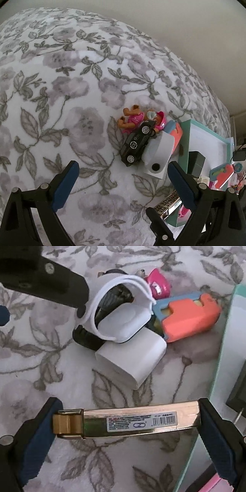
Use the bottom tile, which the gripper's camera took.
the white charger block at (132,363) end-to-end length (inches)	2
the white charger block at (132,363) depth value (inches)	6
